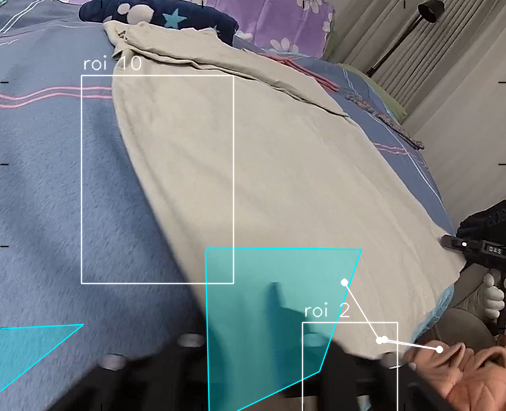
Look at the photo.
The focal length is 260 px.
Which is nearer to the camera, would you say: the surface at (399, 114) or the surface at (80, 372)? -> surface at (80, 372)
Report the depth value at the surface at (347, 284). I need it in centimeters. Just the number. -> 13.8
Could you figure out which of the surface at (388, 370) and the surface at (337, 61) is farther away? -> surface at (337, 61)
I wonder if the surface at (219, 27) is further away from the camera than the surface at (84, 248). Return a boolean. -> True
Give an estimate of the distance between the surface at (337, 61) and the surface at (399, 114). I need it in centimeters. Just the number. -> 72.8
